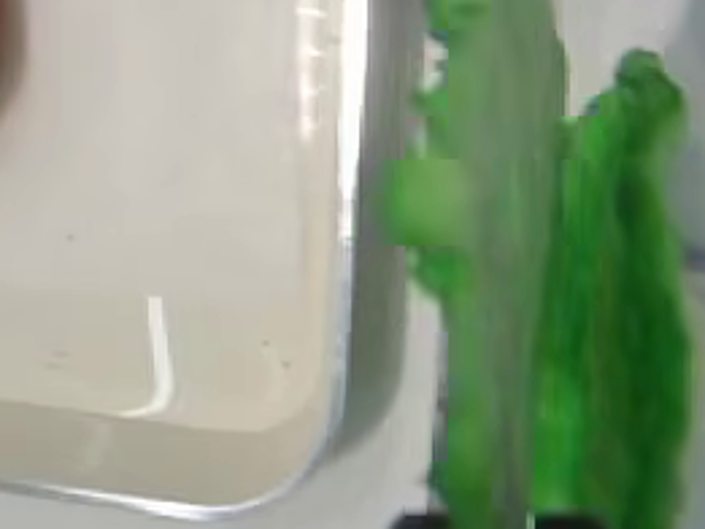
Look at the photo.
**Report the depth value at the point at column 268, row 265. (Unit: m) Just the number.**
0.288

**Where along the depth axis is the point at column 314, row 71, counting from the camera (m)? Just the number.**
0.277

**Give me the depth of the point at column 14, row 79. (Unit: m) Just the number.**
0.293

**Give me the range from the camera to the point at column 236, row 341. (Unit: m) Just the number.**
0.293

